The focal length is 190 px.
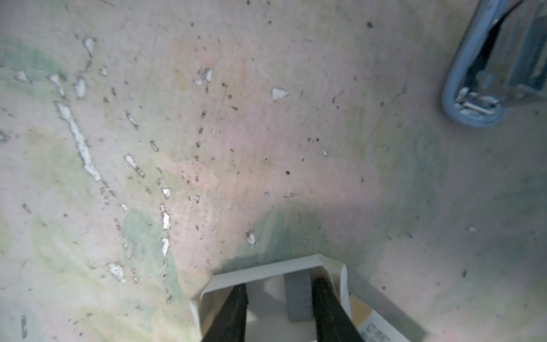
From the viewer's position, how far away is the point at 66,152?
8.3 cm

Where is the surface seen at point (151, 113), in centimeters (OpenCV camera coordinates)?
(-5.4, -2.6, 8.2)

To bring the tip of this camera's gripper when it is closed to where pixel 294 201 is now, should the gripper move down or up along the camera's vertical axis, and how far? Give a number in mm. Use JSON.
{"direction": "up", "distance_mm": 41}

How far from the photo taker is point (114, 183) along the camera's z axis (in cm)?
8.6

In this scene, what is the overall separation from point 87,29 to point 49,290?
11.4 centimetres

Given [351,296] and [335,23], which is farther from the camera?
[351,296]

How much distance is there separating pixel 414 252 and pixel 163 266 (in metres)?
0.12

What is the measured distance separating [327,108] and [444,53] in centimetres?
5.4

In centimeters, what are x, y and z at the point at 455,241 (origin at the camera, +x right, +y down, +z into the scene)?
(9.0, 2.9, 9.7)

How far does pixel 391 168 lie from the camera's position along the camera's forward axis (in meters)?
0.09

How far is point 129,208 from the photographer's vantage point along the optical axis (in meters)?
0.09

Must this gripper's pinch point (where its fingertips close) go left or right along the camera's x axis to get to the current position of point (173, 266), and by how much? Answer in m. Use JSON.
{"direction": "left", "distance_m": 0.050}

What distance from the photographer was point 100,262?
0.09 metres

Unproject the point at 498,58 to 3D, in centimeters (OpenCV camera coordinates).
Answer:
(8.2, -4.2, 7.2)

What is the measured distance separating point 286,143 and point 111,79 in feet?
0.25

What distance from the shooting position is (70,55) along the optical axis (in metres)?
0.08

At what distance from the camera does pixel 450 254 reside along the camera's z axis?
98 mm

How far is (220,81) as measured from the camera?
0.08 meters

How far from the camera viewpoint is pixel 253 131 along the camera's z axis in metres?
0.09

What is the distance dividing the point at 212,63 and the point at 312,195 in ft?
0.22

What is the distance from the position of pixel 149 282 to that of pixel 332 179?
0.10 metres

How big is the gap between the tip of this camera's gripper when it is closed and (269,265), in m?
0.01

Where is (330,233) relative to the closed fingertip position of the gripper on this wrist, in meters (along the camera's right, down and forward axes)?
(0.026, -0.025, 0.000)
